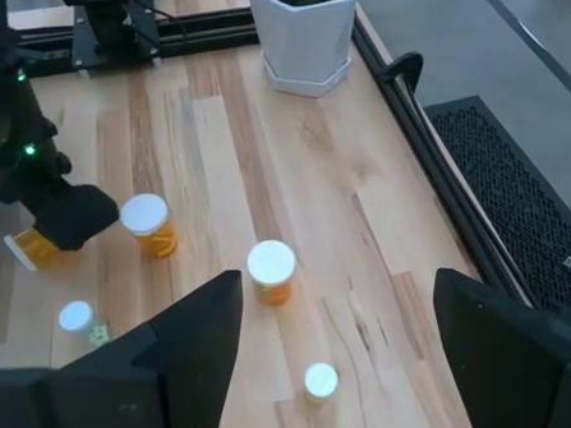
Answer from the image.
Work out how far the spot at pixel (374, 403) is from the camera's viewpoint. In inches, please. Return JSON.
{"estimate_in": 15.0}

Work out how far the spot at pixel (316, 129) is from the camera's viewpoint. In inches, please. Return JSON.
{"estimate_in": 22.5}

Work out how far the spot at pixel (385, 391) is from the camera's viewpoint. In inches, please. Return JSON.
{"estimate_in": 15.2}

Work out how far the spot at pixel (440, 387) is from the camera's viewpoint. In inches, please. Return JSON.
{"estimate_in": 15.2}

Work out how far the spot at pixel (446, 45) is from the camera's viewpoint. In inches, please. Return JSON.
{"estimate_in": 82.5}

Work out how far the spot at pixel (280, 386) is from the camera's viewpoint. In inches, please. Return JSON.
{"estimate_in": 15.3}

